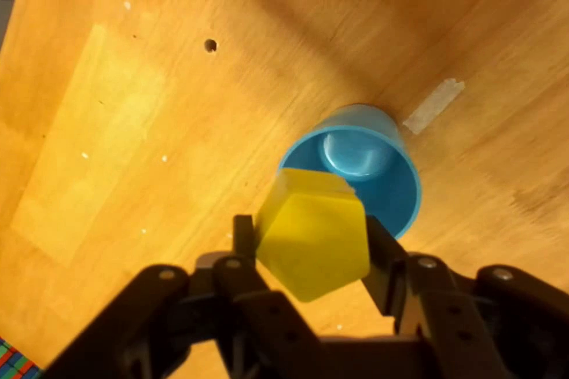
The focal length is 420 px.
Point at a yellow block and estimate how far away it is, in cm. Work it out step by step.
Pixel: (314, 246)
Endpoints: (256, 235), (367, 235)
Size in pixels = 367 - 256 = 111 px
Physical size ≈ 3.7 cm
Depth = focal length × physical size / size in pixels = 420 × 3.7 / 111 = 14.0 cm
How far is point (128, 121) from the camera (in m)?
0.357
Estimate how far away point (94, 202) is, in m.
0.414
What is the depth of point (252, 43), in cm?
29.3
